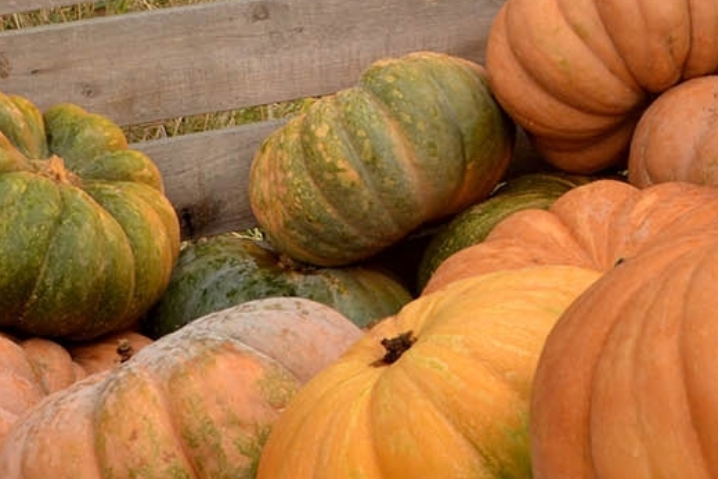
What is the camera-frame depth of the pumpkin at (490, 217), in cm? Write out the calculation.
Edge pixels: (416, 289), (583, 179)
Actual size across the view ≈ 40.1 cm
Size in the image = sqrt((583 - 416)^2 + (289 - 179)^2) = 200 px
Focal length ≈ 1670 px
Depth = focal length * actual size / size in the image = 1670 * 40.1 / 200 = 334.8 cm
